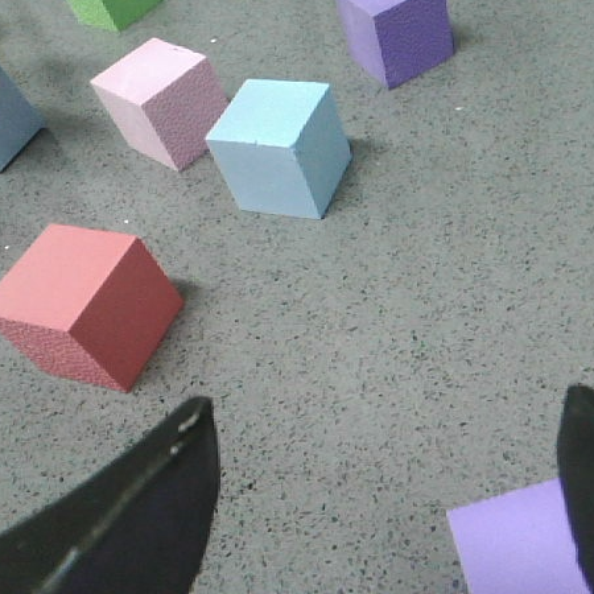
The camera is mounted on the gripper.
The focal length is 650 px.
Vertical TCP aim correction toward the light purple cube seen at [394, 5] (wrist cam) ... Up
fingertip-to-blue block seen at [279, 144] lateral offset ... Left by 6.5 cm
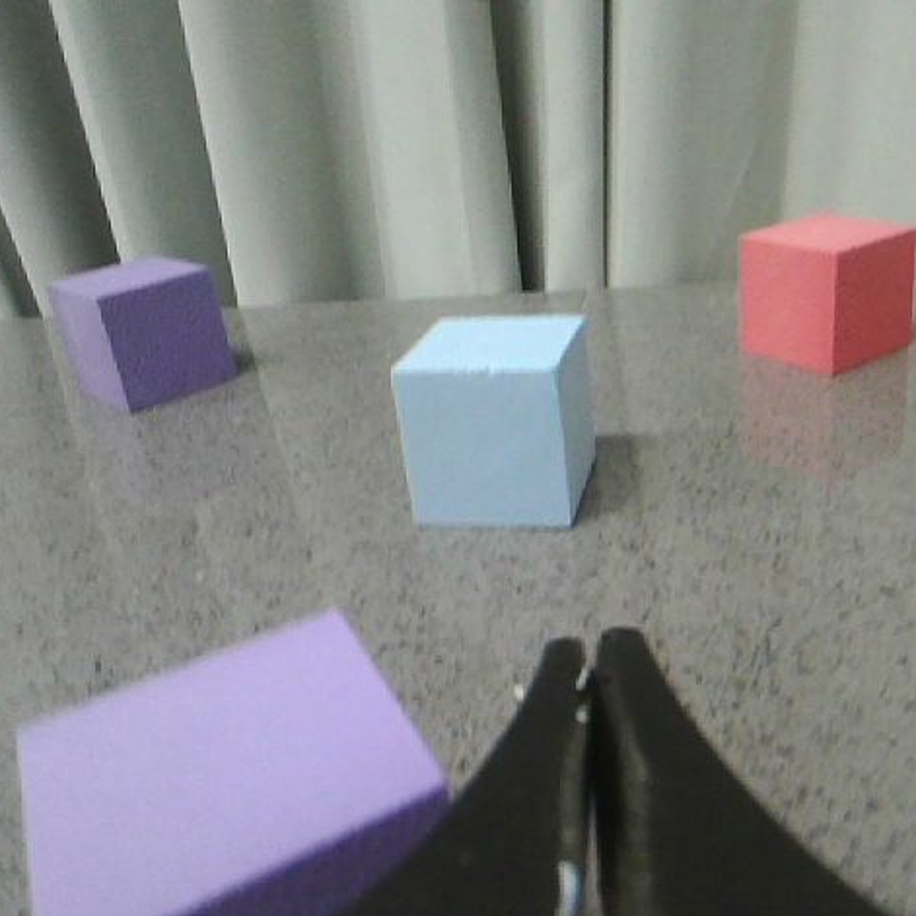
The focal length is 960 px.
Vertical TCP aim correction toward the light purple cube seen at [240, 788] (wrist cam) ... Down
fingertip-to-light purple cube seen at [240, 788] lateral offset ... Left by 6.1 cm
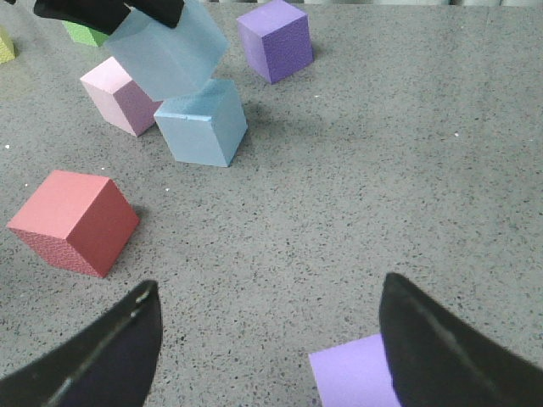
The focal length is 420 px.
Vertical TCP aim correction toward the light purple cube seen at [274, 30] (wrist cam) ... Up
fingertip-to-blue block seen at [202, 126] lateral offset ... Left by 6.5 cm
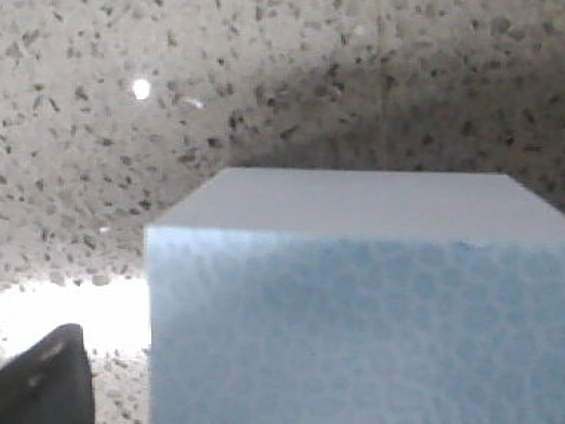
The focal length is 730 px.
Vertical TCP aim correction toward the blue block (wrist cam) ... Up
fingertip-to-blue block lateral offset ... Right by 0.4 cm
